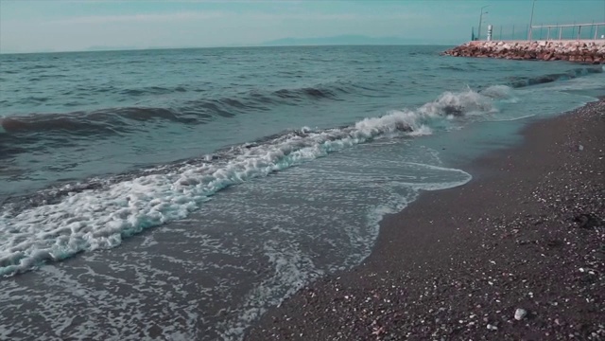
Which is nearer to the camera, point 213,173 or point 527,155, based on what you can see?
point 213,173

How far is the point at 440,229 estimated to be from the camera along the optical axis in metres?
4.95

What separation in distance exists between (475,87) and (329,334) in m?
20.4

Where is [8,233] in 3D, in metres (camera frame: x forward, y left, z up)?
(4.79, 2.98, -0.64)

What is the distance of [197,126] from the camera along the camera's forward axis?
38.9ft

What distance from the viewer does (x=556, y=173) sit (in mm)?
6730

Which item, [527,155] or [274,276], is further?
[527,155]

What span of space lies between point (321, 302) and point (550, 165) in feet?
17.8

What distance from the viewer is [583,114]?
12211 millimetres

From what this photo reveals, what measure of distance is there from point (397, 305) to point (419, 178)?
390cm

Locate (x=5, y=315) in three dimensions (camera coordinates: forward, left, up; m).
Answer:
(3.46, 2.18, -1.07)

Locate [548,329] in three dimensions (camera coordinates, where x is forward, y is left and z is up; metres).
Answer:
(2.89, -1.51, -0.97)

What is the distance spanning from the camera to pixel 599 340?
271 cm

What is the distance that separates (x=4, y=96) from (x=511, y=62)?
4106 cm

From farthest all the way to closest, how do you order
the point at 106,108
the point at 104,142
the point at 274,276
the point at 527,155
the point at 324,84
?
the point at 324,84 > the point at 106,108 > the point at 104,142 > the point at 527,155 > the point at 274,276

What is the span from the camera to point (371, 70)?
31719mm

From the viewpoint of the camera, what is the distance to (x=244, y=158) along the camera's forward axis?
26.4 ft

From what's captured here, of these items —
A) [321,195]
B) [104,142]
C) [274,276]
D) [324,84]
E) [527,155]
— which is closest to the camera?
[274,276]

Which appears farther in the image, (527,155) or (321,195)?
(527,155)

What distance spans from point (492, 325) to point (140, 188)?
4.68 metres

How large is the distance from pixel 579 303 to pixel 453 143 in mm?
6801

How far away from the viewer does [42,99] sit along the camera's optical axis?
1577 centimetres

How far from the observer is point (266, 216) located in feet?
17.8
